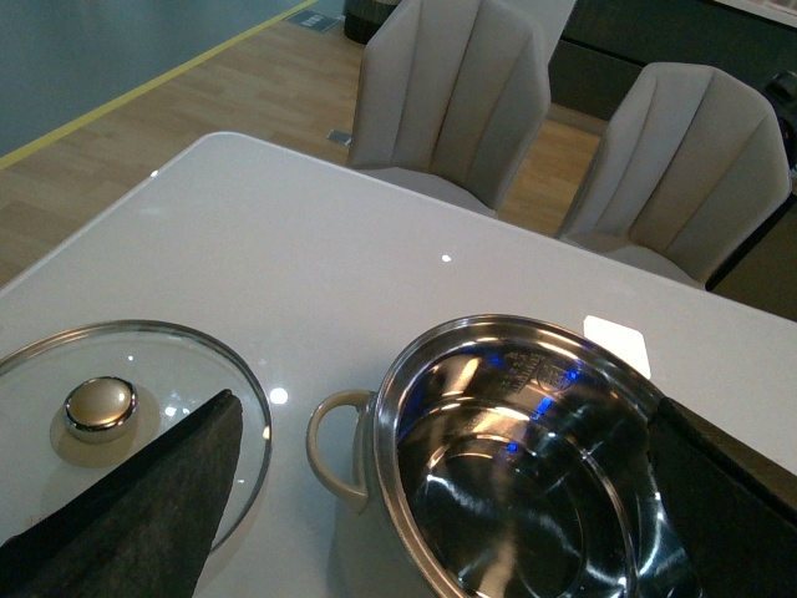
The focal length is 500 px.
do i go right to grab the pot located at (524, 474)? Yes.
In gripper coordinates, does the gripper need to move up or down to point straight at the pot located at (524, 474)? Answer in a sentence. To aim directly at the pot located at (524, 474), the end effector must shift, in its own frame, down.
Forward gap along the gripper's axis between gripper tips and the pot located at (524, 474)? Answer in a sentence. The remaining forward travel before the fingers are even with the pot located at (524, 474) is 20.0 cm.
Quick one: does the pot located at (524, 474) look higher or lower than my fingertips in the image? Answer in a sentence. The pot located at (524, 474) is lower in the image.
